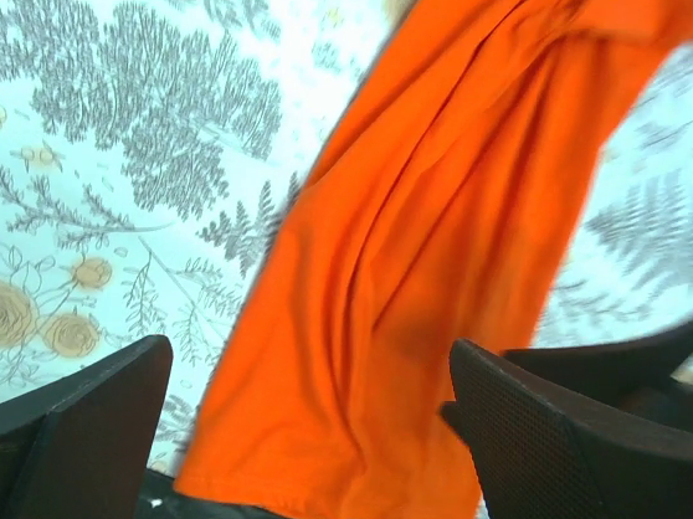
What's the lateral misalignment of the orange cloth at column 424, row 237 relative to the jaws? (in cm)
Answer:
7.5cm right
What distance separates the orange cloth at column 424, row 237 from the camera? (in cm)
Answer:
32.3cm
